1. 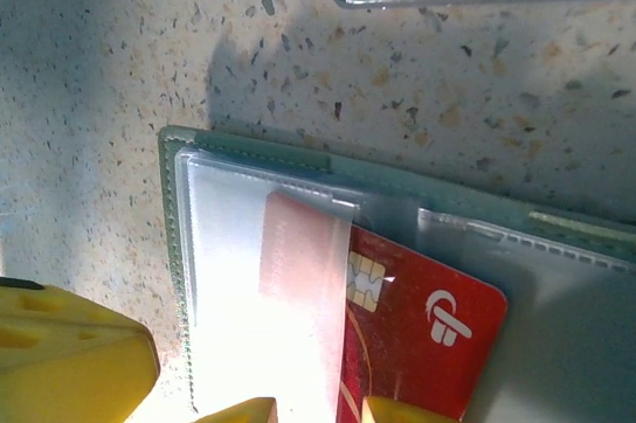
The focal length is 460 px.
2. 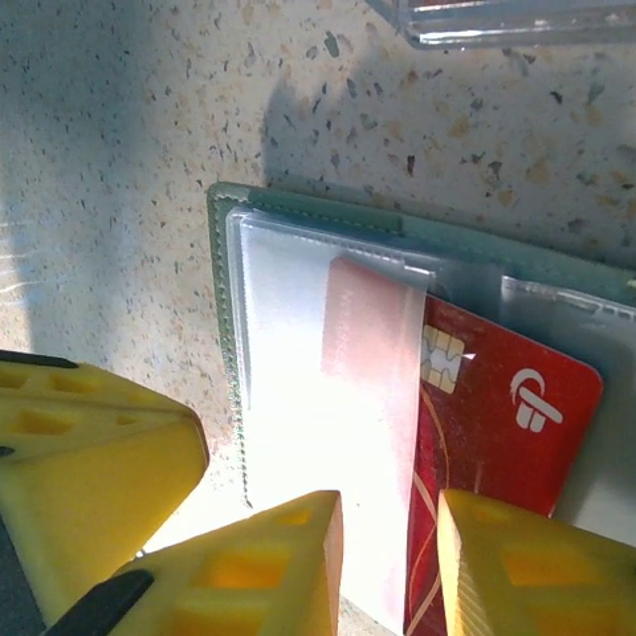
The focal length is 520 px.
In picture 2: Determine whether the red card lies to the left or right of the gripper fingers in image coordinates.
right

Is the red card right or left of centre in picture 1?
right

